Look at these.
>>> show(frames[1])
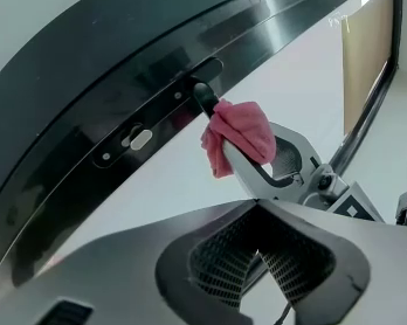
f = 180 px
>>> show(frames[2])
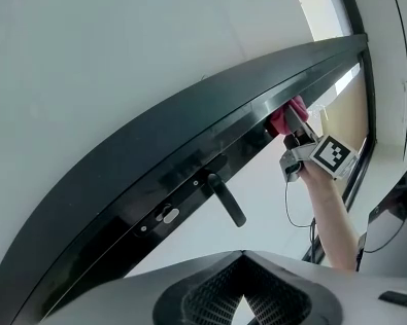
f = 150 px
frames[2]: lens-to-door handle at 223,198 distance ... 25.3 centimetres
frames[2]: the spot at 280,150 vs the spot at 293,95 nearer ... the spot at 293,95
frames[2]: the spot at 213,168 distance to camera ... 27.4 centimetres
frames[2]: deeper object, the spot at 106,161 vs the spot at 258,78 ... the spot at 258,78
